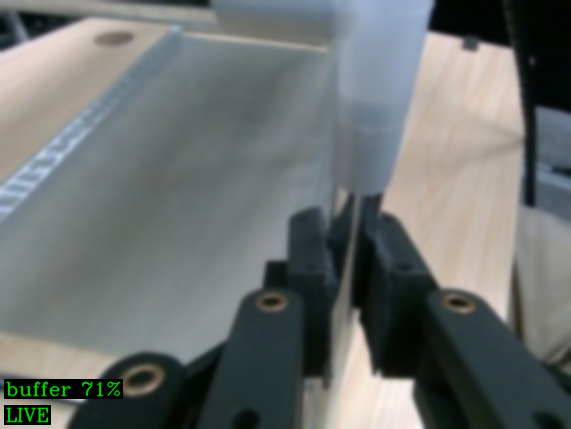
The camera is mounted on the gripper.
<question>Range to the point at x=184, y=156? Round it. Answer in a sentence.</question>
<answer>The camera is 14 in from the point at x=184, y=156.</answer>
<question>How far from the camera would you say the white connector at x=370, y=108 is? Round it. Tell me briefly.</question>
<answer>3 in or so.</answer>
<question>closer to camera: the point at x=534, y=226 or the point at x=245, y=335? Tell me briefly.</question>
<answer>The point at x=245, y=335, it seems.</answer>
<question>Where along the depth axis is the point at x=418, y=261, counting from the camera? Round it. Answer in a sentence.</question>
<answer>Its depth is about 3 in.</answer>
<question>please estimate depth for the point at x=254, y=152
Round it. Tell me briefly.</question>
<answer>Roughly 14 in.</answer>
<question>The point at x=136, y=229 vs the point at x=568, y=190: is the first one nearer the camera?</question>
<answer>Yes</answer>
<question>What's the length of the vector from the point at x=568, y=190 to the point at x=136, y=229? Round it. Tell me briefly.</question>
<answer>Close to 57 in.</answer>
